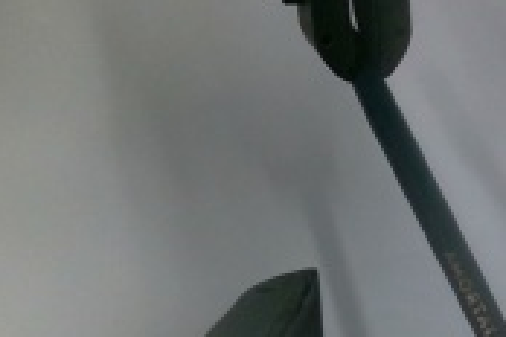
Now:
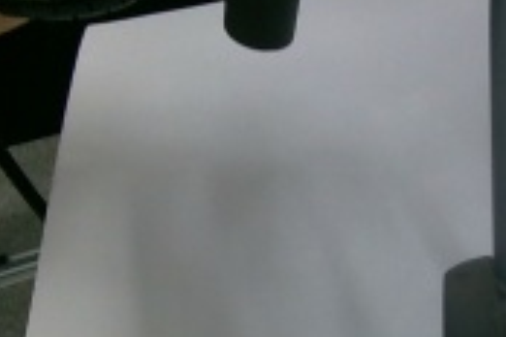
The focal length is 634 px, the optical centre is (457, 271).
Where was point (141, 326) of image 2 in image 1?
[81, 88]
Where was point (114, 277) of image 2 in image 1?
[51, 41]
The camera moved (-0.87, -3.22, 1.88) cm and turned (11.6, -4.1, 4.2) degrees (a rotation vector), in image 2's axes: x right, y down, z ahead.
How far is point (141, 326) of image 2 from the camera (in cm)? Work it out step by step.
In image 1: (81, 88)
Lens distortion: small
Without the rotation = (81, 88) rotated by (-11.6, 4.1, -4.2) degrees = (144, 249)
Parallax in y = 249 - 326 = -77 px
Pixels from centre = 249 - 271 = -22 px
Depth = (focal length * move down - pixels from centre * move ahead) / parallax = (634 * (-3.22) - (-22) * 1.88) / (-77) = (-2041.48 - (-41.36)) / (-77) = -2000.12 / (-77) = 26.0 cm
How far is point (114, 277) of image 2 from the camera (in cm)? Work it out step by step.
In image 1: (51, 41)
Lens distortion: too large to triangulate
Estimated depth: about 27.4 cm
